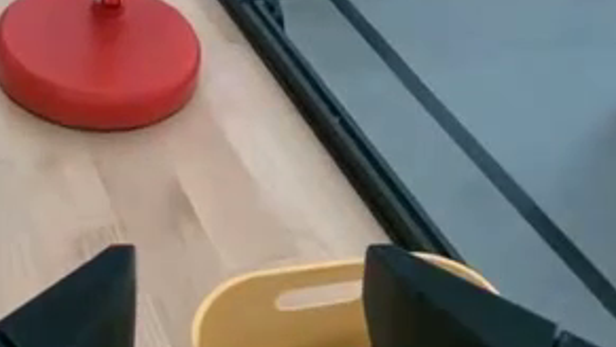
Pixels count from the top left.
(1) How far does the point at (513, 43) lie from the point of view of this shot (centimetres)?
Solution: Roughly 242.2 cm
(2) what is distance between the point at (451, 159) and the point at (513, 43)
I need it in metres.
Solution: Roughly 0.727 m
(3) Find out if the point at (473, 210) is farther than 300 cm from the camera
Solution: No
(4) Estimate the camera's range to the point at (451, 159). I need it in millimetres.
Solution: Roughly 1892 mm
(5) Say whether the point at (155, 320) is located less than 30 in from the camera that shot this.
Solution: Yes
